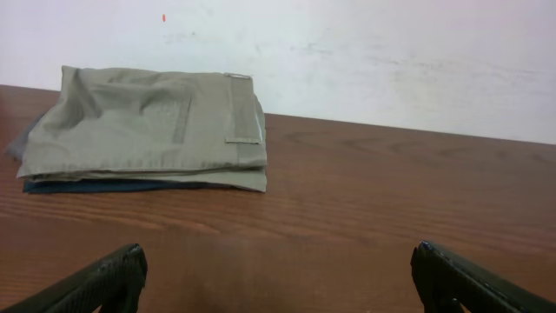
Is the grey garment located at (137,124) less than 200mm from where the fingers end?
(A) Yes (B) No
(B) No
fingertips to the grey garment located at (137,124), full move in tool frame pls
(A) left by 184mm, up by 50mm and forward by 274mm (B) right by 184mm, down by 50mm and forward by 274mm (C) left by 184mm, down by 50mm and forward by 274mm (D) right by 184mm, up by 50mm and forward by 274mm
(C) left by 184mm, down by 50mm and forward by 274mm
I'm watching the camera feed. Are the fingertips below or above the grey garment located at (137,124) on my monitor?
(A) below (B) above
(A) below
